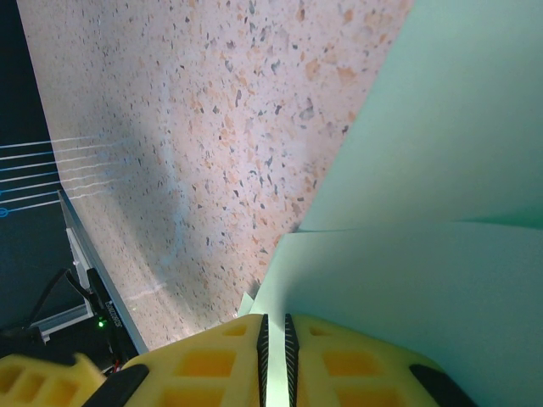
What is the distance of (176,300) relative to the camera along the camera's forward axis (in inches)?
7.42

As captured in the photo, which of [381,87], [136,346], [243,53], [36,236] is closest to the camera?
[381,87]

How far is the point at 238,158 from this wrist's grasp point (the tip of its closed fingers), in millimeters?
51

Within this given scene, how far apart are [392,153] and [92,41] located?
201 millimetres

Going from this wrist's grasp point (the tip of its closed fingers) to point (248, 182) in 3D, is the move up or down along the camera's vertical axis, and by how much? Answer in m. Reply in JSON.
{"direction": "up", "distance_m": 0.042}

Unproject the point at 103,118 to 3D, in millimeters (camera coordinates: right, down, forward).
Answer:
(-109, -57, 213)

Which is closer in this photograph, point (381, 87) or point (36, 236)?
point (381, 87)

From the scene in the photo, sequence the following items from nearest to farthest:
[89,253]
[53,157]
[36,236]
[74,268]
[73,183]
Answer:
[73,183] < [89,253] < [53,157] < [36,236] < [74,268]

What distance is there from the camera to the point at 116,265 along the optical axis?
1.031 feet

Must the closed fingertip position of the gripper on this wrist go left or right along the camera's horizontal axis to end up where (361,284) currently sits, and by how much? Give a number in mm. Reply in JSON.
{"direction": "right", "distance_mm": 18}

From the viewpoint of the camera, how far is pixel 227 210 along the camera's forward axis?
114 mm

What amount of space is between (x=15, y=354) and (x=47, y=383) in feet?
0.062

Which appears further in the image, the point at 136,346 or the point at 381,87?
the point at 136,346

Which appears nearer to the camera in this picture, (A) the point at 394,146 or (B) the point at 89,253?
(A) the point at 394,146

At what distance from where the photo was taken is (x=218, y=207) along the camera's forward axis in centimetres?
11.9

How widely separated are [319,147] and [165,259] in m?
0.138

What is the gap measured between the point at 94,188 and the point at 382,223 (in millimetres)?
304

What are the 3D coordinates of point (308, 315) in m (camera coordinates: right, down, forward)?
(0.009, 0.028, 0.087)

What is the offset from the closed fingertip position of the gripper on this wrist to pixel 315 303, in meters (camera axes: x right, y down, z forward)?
(0.010, -0.010, -0.008)

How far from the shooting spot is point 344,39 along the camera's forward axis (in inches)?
2.44

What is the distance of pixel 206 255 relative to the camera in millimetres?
139

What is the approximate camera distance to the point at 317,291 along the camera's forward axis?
8.4 cm

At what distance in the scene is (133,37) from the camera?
141 millimetres

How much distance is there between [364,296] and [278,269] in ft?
0.093

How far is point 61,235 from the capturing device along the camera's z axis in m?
0.629

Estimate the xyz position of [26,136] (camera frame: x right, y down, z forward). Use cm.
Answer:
(-38.7, -11.0, 51.7)

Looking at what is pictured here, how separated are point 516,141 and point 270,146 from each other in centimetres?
5.5
